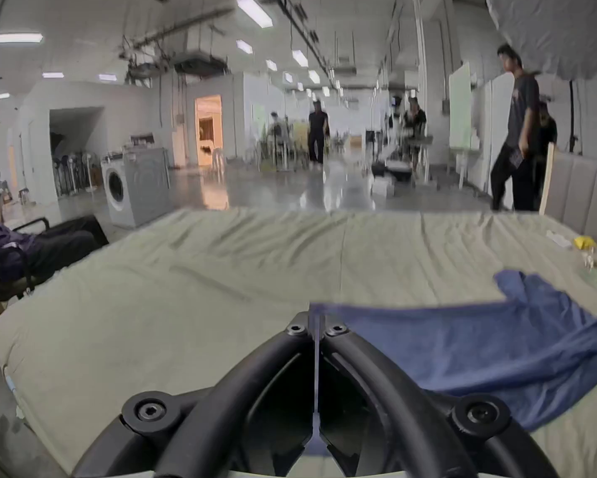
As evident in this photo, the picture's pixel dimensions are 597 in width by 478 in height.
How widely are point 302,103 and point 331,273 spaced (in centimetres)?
757.5

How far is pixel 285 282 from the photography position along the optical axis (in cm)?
56.4

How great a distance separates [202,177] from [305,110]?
13.037ft

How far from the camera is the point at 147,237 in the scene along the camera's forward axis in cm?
83.4

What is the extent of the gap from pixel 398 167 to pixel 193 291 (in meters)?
3.906

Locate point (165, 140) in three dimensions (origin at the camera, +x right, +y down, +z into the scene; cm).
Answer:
(-421.9, -292.8, 629.9)

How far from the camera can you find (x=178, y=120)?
249.92 inches

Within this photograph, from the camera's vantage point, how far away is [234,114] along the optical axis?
644.7cm

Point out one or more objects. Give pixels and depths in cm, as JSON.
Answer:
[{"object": "washing machine", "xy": [135, 188], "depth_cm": 205.7}]

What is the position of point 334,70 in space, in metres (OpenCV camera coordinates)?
(1.064, -5.286, 6.181)

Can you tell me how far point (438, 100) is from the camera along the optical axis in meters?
4.326

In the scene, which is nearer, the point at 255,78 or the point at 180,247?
the point at 180,247

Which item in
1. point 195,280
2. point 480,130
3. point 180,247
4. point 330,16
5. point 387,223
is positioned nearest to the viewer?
point 195,280

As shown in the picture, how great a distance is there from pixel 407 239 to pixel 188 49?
7.948 metres

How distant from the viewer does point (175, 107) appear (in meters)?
6.100

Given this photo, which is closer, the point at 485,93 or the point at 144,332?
the point at 144,332

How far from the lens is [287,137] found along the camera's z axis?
18.776 ft

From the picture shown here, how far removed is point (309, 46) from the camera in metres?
5.326
